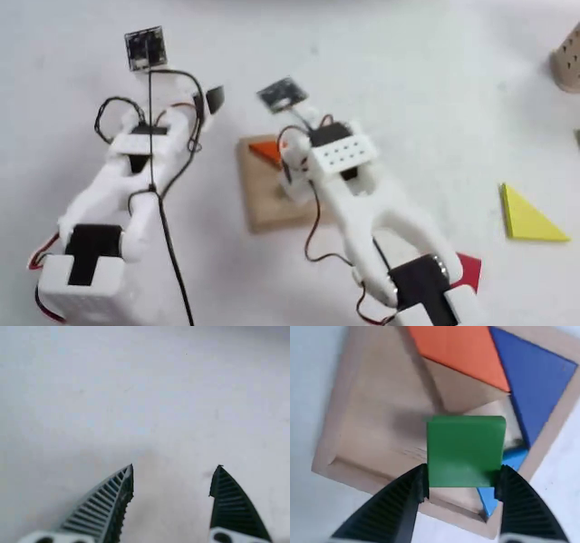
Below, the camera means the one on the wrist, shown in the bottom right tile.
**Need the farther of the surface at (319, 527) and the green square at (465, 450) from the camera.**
surface at (319, 527)

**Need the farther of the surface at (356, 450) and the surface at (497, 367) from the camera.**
surface at (356, 450)

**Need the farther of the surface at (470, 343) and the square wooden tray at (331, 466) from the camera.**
square wooden tray at (331, 466)

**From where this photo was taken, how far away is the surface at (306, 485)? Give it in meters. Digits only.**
0.150

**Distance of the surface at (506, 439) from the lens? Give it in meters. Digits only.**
0.135

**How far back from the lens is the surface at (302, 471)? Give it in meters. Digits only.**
0.147

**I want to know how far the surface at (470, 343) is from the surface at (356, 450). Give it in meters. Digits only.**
0.086

